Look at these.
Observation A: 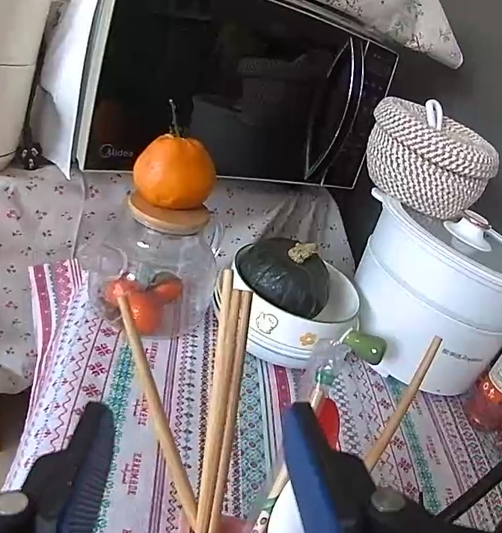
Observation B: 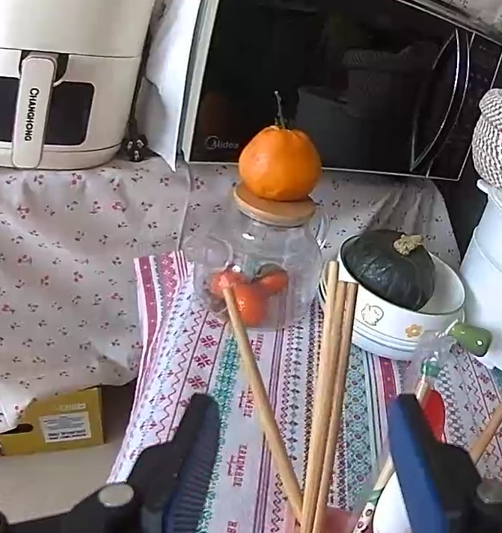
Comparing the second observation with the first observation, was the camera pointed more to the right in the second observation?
no
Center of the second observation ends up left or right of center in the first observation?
left
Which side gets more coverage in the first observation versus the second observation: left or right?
right
